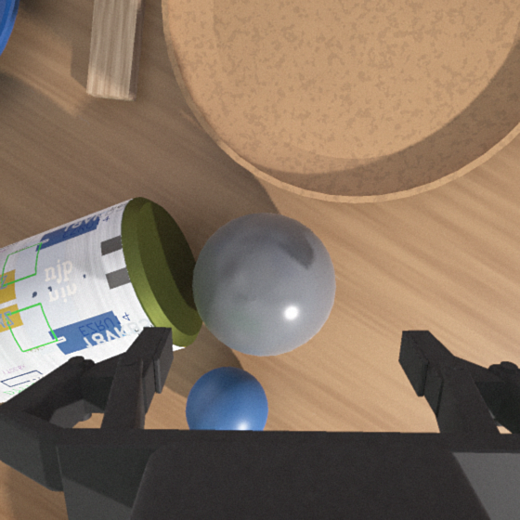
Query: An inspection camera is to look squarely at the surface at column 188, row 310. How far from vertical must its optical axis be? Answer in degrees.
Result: 90
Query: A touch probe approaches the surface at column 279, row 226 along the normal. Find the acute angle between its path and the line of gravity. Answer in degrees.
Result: 62
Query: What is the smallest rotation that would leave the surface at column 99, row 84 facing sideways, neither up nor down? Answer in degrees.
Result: 90
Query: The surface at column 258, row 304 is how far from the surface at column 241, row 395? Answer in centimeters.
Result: 6.3
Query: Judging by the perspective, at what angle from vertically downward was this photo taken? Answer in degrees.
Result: 11
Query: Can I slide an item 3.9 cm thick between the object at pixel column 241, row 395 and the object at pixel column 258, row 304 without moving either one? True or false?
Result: false
